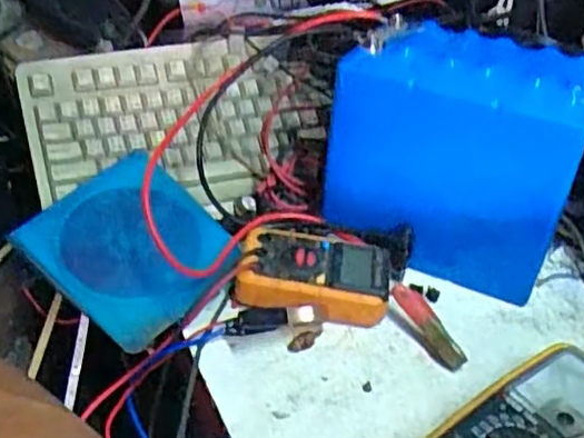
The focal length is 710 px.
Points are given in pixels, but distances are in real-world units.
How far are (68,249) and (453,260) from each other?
312mm

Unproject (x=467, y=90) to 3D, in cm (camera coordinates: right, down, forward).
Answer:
(12.4, -9.1, 50.2)

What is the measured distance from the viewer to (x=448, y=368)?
0.503 m

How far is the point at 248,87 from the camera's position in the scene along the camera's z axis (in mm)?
680

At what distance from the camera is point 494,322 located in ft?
1.796

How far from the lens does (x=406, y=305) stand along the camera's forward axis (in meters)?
0.525

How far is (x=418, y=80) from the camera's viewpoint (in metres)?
0.511

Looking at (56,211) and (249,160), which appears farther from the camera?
(249,160)

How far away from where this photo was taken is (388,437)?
45.6cm

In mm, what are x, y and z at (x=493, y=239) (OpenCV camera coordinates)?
(161, 16, 570)

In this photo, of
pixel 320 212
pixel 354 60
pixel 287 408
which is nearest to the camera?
pixel 287 408

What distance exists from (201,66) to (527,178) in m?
0.319

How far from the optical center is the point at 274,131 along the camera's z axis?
0.676 metres

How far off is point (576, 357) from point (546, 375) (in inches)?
1.11

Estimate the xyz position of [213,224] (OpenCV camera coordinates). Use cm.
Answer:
(-6.6, 0.4, 59.1)

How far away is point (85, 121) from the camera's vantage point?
0.625 metres

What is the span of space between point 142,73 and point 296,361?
31.4 cm

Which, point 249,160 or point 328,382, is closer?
point 328,382

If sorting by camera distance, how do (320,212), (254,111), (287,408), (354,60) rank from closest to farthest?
(287,408) < (354,60) < (320,212) < (254,111)

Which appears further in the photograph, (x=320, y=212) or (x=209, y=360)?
(x=320, y=212)

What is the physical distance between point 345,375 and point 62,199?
10.83 inches

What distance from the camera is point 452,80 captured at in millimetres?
505

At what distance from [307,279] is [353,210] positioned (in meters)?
0.093
